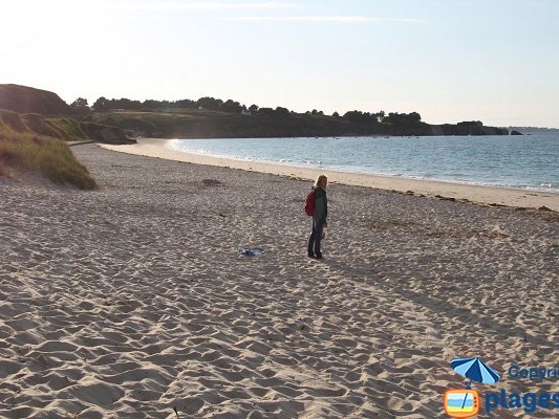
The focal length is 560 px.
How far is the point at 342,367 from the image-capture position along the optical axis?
682cm

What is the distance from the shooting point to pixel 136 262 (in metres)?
11.1

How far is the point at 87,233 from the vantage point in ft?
43.7

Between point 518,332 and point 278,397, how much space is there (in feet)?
14.9

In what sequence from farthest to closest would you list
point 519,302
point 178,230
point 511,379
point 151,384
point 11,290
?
point 178,230
point 519,302
point 11,290
point 511,379
point 151,384

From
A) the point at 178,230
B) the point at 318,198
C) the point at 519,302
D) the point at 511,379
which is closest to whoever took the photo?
the point at 511,379

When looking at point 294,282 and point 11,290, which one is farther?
point 294,282

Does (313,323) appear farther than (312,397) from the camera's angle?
Yes

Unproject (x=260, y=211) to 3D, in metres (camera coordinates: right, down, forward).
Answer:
(-0.70, 0.06, 20.62)

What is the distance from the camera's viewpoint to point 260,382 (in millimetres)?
6121

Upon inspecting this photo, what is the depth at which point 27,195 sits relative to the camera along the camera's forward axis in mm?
17445

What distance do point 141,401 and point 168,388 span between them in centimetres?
41

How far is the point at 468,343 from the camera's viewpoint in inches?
314

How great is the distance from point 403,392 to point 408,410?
18.1 inches

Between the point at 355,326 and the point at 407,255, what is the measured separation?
19.2 ft

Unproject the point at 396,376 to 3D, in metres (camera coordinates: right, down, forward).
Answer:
(1.41, 2.01, 6.68)

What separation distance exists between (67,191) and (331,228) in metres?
10.1

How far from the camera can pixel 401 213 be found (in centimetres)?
2171

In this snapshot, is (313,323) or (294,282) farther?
(294,282)

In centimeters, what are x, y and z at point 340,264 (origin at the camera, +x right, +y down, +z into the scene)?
(138, 125, 1257)

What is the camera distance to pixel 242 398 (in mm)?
5652

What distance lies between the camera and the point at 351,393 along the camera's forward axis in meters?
6.09

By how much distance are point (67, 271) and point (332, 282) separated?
16.2ft
